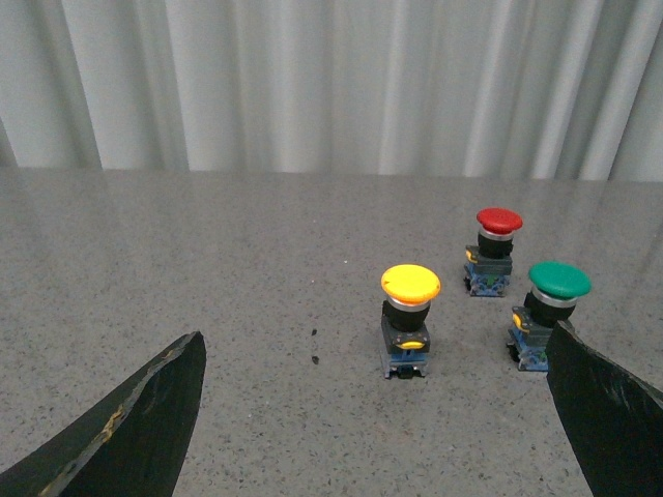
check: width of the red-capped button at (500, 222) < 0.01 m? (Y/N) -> N.
